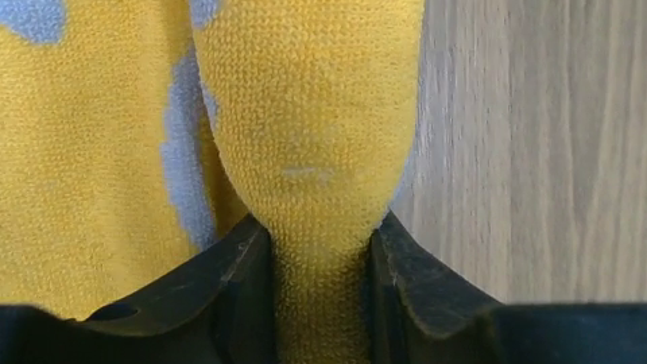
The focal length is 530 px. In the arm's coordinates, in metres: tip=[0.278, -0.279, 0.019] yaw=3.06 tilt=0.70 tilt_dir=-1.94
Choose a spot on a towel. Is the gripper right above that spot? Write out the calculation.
Towel: at (126, 91)
Where the gripper would land: (322, 210)
Offset right in the image ≈ -0.049 m
Offset up in the image ≈ 0.035 m
Image right, in the arm's axes = (cos(yaw), sin(yaw)) = (cos(3.06), sin(3.06)) = (-0.997, 0.082)
Image up, in the arm's axes = (-sin(yaw), cos(yaw)) = (-0.082, -0.997)
Move = offset right × image right + offset up × image up = -0.049 × (-0.997, 0.082) + 0.035 × (-0.082, -0.997) = (0.046, -0.039) m
Goal = tip + move = (0.278, -0.279) + (0.046, -0.039) = (0.324, -0.318) m
Length of the move = √(0.046² + (-0.039)²) = 0.060 m
Lined up (within 0.02 m)? 0.060 ≥ 0.02, so no
